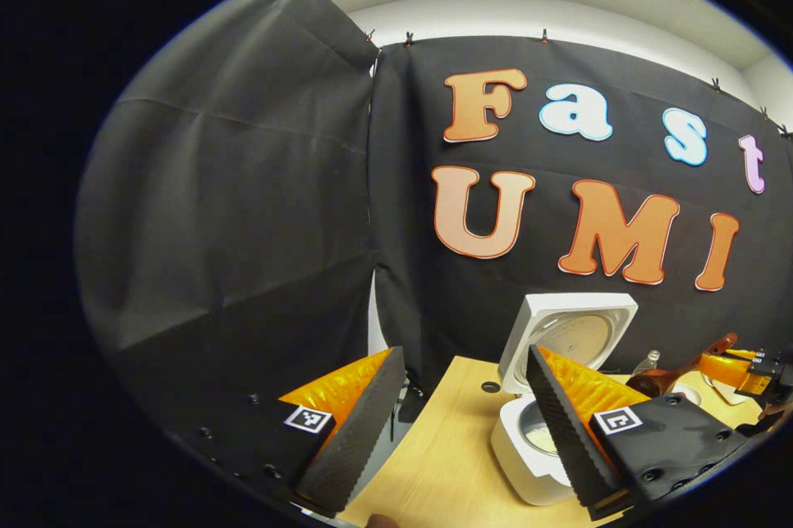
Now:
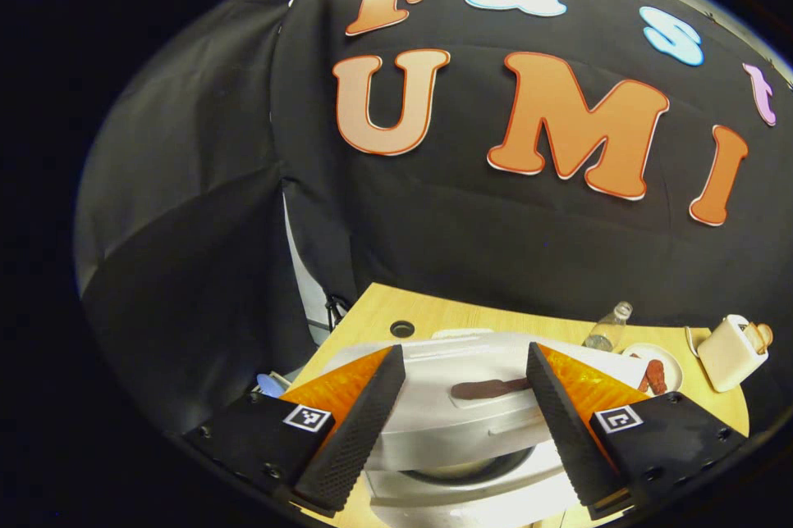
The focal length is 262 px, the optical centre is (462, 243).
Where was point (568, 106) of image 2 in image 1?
[613, 223]
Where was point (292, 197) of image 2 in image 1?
[382, 281]
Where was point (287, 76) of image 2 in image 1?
[386, 171]
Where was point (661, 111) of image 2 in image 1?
[674, 216]
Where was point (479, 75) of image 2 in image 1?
[553, 198]
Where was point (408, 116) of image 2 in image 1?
[500, 229]
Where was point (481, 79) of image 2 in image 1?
[555, 201]
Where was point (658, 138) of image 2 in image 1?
[672, 237]
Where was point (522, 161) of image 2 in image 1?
[582, 266]
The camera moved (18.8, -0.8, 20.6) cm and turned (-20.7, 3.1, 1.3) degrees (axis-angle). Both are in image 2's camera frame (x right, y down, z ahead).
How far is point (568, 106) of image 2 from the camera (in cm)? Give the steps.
Match in image 1: (613, 223)
Lens distortion: too large to triangulate
Depth ~ 41.8 cm
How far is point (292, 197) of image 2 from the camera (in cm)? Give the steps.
Match in image 1: (382, 281)
Lens distortion: too large to triangulate
Depth ~ 68.9 cm
